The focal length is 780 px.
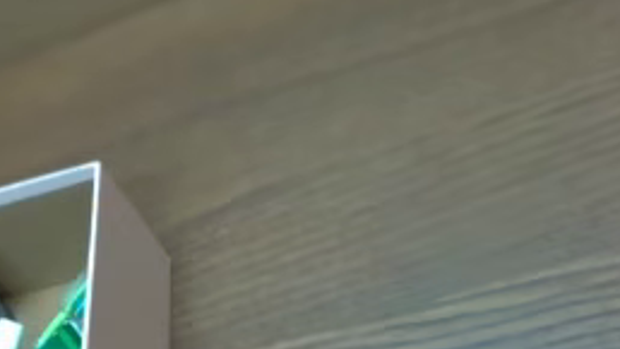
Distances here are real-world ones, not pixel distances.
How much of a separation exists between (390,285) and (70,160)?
283 millimetres

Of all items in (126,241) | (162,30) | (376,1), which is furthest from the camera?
(162,30)

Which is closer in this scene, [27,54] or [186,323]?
[186,323]

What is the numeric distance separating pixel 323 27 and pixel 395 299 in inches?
9.92

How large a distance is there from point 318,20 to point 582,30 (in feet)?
0.640

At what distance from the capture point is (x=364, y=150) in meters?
0.526

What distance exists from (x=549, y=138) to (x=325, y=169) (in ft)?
0.458

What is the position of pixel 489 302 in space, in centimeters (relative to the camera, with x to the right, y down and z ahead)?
(9.5, 6.9, 43.4)

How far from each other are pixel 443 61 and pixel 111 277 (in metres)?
0.283

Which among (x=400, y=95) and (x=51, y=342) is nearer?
(x=51, y=342)

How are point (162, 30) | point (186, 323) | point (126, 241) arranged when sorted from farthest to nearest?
1. point (162, 30)
2. point (186, 323)
3. point (126, 241)

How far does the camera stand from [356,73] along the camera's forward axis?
57.3 cm

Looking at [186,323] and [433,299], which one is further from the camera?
[186,323]

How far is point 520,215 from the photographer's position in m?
0.463

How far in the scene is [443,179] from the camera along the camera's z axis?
493 mm

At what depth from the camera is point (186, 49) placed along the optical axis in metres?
0.648

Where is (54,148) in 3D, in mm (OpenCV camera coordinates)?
(-207, -21, 612)

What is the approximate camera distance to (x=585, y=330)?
41.1 centimetres

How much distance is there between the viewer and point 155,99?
2.026 ft

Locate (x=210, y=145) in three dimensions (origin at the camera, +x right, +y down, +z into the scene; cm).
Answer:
(-7.4, -2.1, 56.6)

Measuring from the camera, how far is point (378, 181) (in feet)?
1.656

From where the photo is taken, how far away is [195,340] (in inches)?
18.35

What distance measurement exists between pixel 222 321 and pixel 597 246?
0.215 meters
